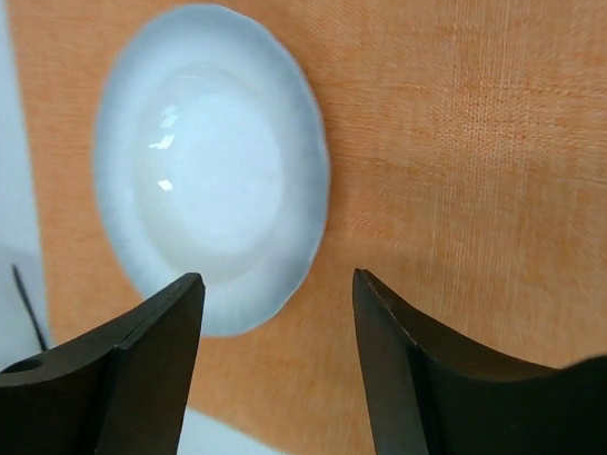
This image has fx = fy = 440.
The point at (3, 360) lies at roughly 52.8 centimeters from the camera.
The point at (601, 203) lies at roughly 17.0 centimeters from the camera.
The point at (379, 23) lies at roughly 20.6 centimeters from the camera.
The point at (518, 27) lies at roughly 17.6 centimeters from the camera.
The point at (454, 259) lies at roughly 20.5 centimeters from the camera.
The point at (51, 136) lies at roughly 35.9 centimeters from the camera.
